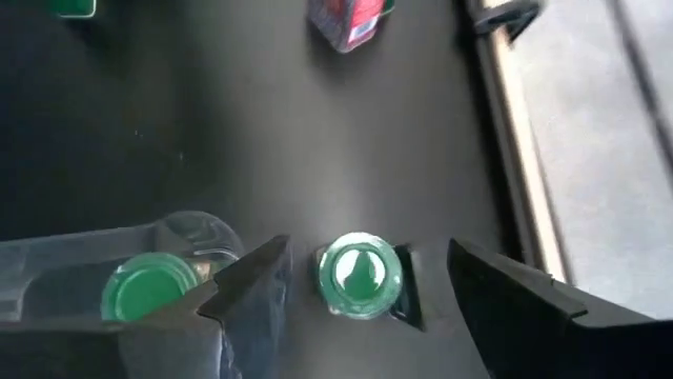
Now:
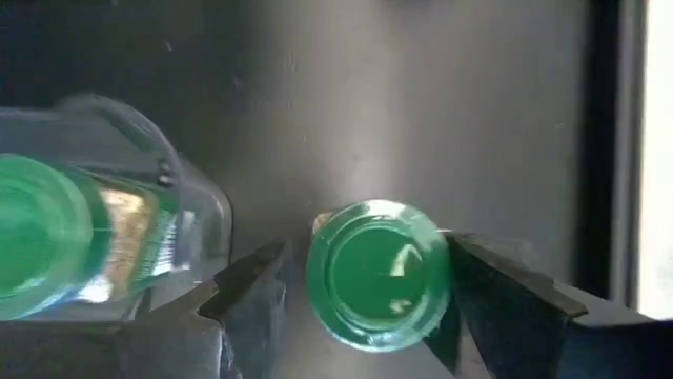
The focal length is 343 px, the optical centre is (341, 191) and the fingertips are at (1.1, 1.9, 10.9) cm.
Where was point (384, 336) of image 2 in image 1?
[368, 307]
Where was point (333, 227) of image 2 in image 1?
[329, 256]
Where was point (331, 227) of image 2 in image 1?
[327, 256]
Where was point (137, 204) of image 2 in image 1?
[207, 268]
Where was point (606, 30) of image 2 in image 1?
[481, 86]
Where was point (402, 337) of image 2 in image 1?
[378, 307]
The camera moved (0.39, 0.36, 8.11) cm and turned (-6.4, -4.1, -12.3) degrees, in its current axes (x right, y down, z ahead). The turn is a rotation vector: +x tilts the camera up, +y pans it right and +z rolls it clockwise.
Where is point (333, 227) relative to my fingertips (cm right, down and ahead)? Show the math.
In image 1: (329, 256)
Lens distortion: small, but the parallax is too slight for a reliable depth
Depth ≈ 11.0 cm
Right of the camera = (x - centre x) × depth / focal length = (333 - 341) × 11.0 / 343 = -0.3 cm
Down from the camera = (y - centre y) × depth / focal length = (227 - 191) × 11.0 / 343 = 1.2 cm
From the fingertips = (right, down, depth) - fingertips = (-0.3, 1.2, 11.0) - (1.1, 1.9, 10.9) = (-1.4, -0.7, 0.1) cm
Between the fingers? yes
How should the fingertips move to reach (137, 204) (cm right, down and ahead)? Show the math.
In image 1: (207, 268)
Lens distortion: small
Corrected for the turn = (207, 268) rotated by (6.4, 4.1, 12.3) degrees = (227, 201)
Shift in x = 227 - 137 = 90 px
Pixels from centre = 227 - 341 = -114 px
Depth = (focal length × move right - pixels from centre × move ahead) / shift = (343 × 0.39 - (-114) × 8.11) / 90 = (133.77 - (-924.54)) / 90 = 1058.31 / 90 = 11.8 cm
Right of the camera = (x - centre x) × depth / focal length = (137 - 341) × 11.8 / 343 = -7.0 cm
Down from the camera = (y - centre y) × depth / focal length = (204 - 191) × 11.8 / 343 = 0.4 cm
From the fingertips = (right, down, depth) - fingertips = (-7.0, 0.4, 11.8) - (1.1, 1.9, 10.9) = (-8.1, -1.5, 0.9) cm
Between the fingers? no
